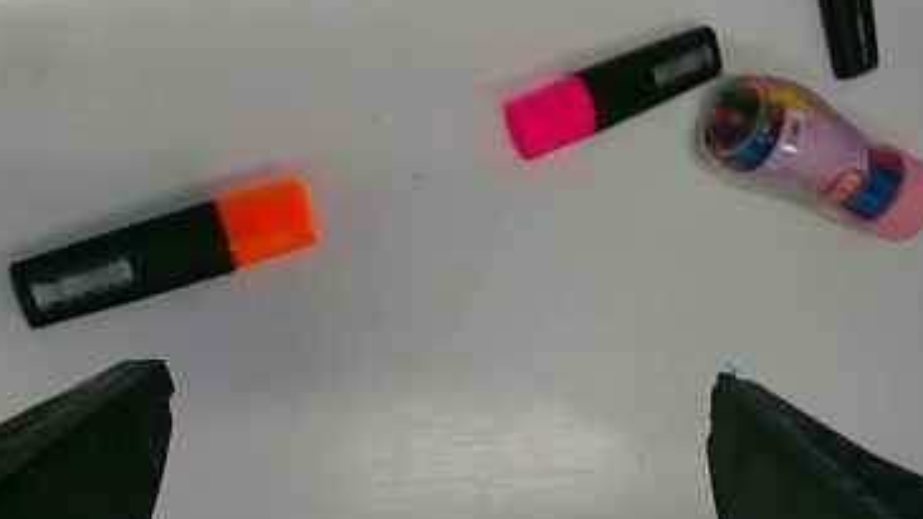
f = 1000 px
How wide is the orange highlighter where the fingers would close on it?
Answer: Approximately 26 mm.
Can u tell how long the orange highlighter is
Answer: About 103 mm, I think.
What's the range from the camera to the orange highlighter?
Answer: Roughly 357 mm from the viewpoint.
